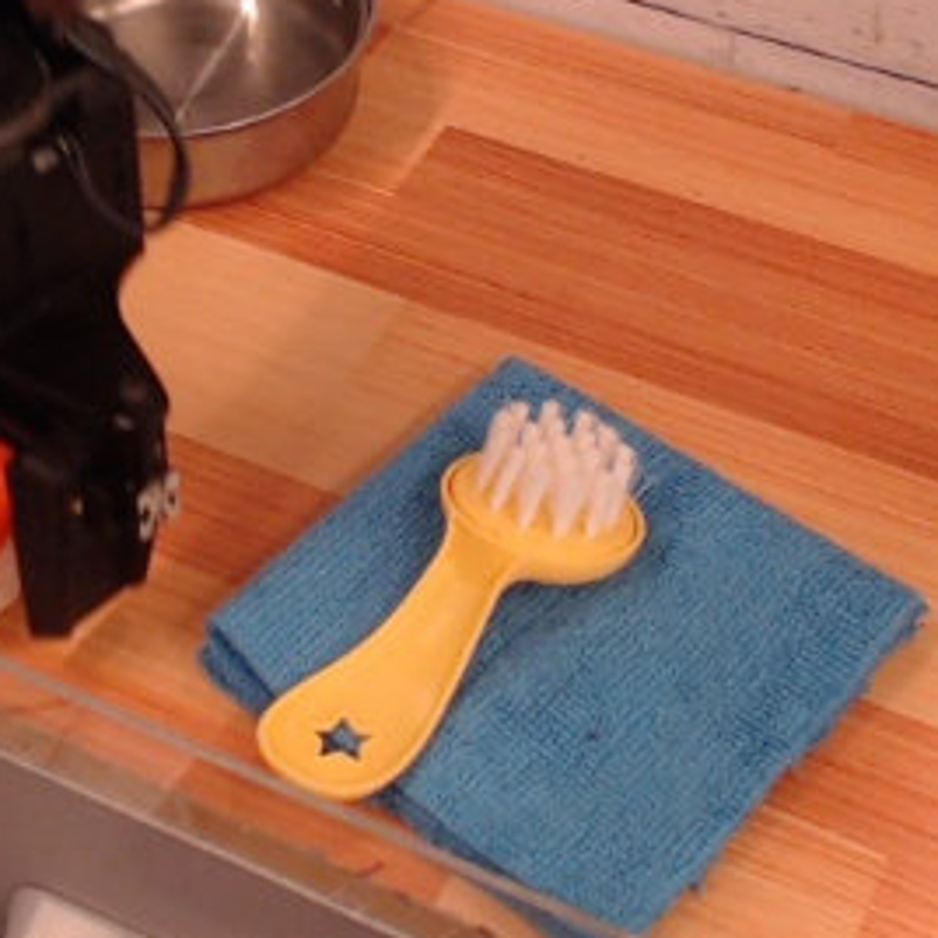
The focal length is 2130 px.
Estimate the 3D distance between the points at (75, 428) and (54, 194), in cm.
4.3
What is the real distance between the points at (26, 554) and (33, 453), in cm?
2.6
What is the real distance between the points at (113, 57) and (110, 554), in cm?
10.0
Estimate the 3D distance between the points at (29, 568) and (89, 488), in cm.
2.7
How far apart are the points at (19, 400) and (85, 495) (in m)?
0.03
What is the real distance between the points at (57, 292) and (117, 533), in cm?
5.2
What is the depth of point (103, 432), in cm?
38.7
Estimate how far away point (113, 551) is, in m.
0.42
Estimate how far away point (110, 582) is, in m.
0.43
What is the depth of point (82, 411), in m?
0.38
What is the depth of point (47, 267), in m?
0.40
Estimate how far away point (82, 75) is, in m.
0.38
